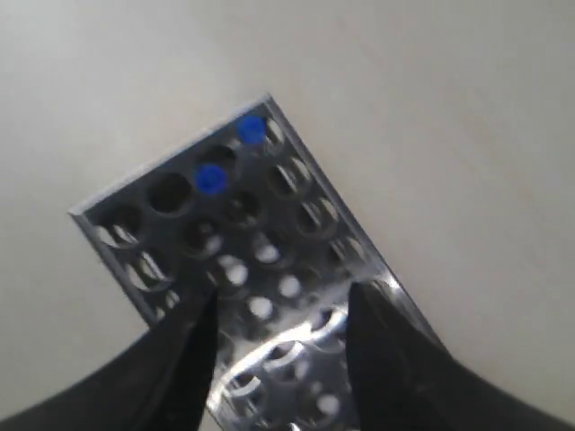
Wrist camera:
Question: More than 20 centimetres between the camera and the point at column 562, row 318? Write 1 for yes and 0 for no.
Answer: 1

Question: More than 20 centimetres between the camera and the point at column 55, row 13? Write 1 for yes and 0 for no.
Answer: 1

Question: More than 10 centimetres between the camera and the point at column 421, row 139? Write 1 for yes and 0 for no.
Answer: 1

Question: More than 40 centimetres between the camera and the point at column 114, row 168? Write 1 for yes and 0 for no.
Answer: 0

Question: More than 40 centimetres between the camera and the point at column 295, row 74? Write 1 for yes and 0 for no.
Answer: 0

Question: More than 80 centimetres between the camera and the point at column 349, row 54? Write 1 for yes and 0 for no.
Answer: 0

